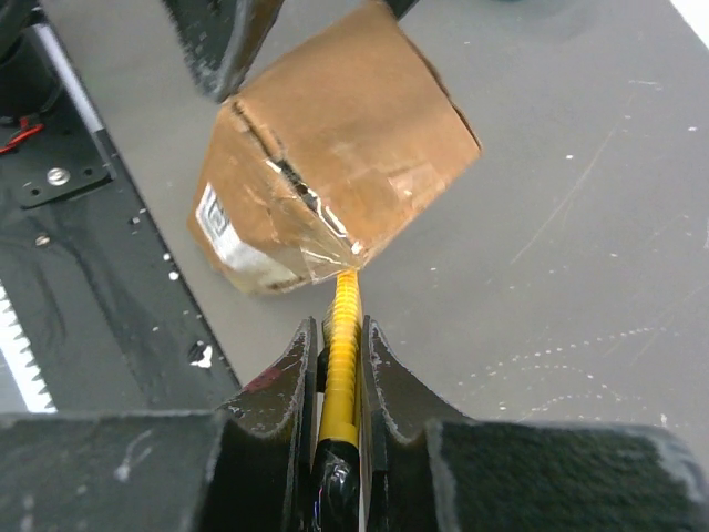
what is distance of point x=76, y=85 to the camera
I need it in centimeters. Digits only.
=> 37.5
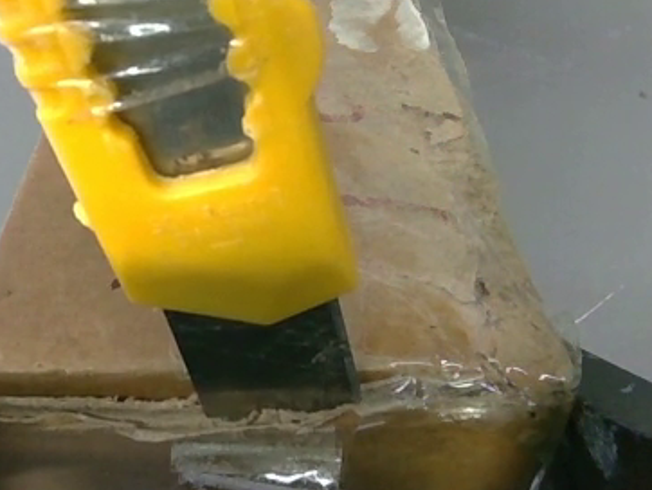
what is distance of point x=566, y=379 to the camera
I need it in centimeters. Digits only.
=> 8.4
